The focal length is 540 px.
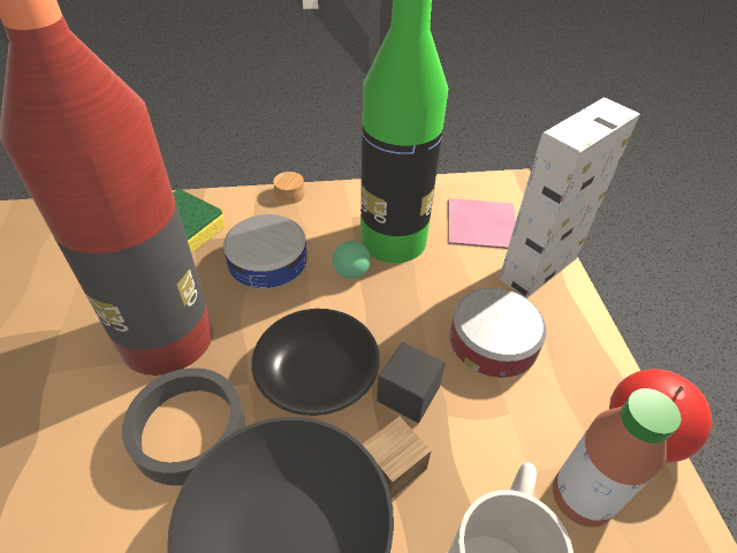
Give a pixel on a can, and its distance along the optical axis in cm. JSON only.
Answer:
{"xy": [496, 332], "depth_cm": 48.4}

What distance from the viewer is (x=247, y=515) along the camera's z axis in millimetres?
401

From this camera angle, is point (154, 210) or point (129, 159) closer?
point (129, 159)

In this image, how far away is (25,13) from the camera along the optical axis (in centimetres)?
28.3

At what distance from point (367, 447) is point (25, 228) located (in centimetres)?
47.7

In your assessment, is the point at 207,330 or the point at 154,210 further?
the point at 207,330

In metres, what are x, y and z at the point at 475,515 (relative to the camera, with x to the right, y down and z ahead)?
(0.069, 0.155, 0.349)

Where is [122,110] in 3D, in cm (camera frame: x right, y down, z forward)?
(-15.1, -10.2, 33.0)

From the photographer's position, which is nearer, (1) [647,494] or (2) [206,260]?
(1) [647,494]

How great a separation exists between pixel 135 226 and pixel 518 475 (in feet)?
1.050

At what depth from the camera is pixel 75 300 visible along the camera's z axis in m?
0.543

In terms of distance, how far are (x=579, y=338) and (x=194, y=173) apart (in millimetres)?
1811

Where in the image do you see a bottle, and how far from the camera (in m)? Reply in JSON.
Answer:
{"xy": [616, 457], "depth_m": 0.337}

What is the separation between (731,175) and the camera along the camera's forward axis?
211.9 centimetres

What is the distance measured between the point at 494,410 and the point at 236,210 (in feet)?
1.228

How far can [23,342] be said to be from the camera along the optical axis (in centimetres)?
50.6

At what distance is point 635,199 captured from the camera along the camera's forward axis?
6.566ft

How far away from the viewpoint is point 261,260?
21.15 inches

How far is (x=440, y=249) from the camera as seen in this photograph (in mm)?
605
